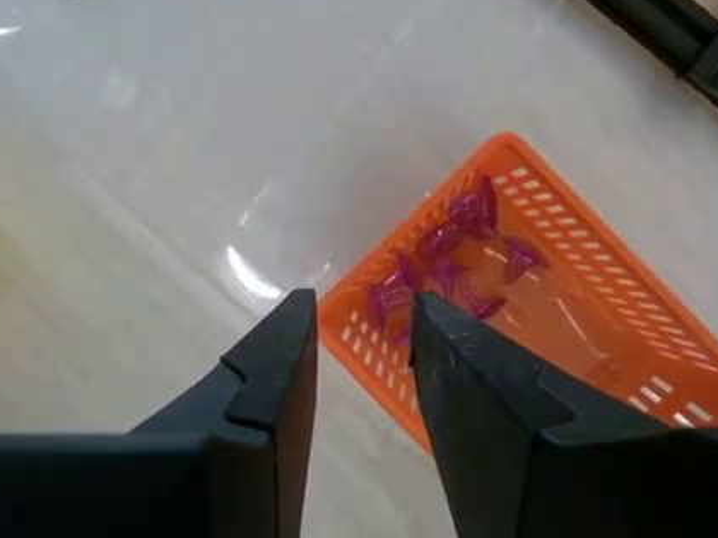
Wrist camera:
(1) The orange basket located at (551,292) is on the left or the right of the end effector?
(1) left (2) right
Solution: 2
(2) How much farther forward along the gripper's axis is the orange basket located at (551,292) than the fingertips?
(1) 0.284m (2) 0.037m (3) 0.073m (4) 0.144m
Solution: 4
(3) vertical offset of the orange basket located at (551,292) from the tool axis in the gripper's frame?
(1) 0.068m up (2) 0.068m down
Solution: 2
